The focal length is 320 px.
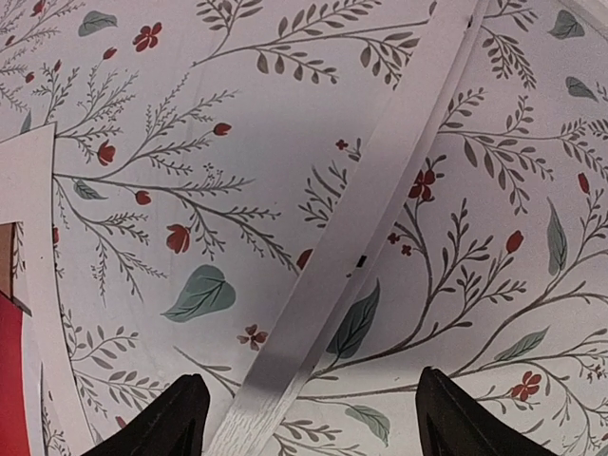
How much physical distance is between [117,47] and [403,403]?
0.213m

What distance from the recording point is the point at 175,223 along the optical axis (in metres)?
0.124

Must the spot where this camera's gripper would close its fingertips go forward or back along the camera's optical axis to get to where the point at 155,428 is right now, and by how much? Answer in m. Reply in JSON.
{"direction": "back", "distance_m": 0.034}

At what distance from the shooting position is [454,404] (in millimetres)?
68

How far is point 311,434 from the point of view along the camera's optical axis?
119 mm

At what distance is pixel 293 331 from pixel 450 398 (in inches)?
2.49

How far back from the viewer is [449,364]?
115mm

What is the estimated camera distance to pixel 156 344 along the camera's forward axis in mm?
124

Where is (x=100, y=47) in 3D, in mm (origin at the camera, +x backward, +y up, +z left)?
(-129, 94, 108)

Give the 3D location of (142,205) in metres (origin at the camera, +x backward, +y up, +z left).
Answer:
(-0.125, 0.009, 0.069)

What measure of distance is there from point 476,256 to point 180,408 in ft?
0.376

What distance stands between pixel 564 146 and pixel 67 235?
0.778 ft

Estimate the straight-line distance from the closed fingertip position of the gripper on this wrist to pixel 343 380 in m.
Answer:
0.029

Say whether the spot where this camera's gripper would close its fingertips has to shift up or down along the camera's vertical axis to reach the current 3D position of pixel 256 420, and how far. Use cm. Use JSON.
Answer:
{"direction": "down", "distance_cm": 3.0}

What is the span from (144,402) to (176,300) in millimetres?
57

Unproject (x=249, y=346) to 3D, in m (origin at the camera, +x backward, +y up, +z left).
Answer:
(-0.121, -0.047, 0.022)

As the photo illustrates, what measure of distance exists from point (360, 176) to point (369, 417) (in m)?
0.097

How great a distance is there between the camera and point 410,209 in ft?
0.384

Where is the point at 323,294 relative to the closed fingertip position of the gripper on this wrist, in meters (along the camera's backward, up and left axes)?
(-0.022, 0.028, -0.005)

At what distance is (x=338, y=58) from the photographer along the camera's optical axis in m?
0.119

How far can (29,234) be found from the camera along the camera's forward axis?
13.1 cm

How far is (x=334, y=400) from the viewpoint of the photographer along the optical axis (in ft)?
0.388
